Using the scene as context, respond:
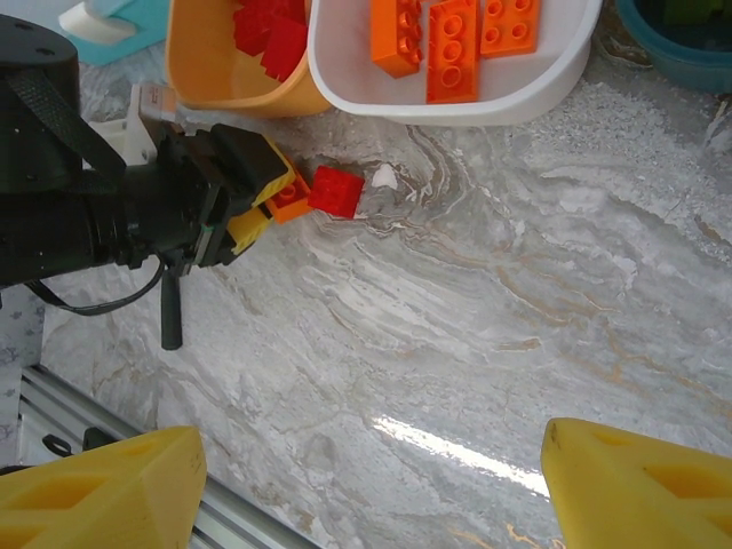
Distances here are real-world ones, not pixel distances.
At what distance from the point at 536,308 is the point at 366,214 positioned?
138 mm

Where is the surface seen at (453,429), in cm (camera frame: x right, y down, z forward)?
(5.7, 10.2, 29.3)

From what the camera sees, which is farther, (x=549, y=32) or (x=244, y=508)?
(x=244, y=508)

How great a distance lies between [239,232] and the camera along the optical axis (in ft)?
1.088

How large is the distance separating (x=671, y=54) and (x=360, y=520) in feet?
1.108

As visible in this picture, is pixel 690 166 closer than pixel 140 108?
Yes

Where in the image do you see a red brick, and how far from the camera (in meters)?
[339,191], 0.323 meters

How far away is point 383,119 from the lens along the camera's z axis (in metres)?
0.324

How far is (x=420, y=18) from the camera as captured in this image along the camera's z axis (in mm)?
300

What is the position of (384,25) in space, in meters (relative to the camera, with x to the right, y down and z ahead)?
(0.011, -0.158, 0.281)

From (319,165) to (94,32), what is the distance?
28.6cm

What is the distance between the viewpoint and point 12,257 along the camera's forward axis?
0.215m

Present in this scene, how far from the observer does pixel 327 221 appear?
352 mm

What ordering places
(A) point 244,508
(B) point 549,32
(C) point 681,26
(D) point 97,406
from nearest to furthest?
1. (C) point 681,26
2. (B) point 549,32
3. (A) point 244,508
4. (D) point 97,406

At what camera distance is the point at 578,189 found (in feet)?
0.833

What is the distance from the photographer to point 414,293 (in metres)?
0.310

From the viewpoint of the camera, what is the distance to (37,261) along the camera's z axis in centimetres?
22.5

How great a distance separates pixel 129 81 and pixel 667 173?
54.2 centimetres
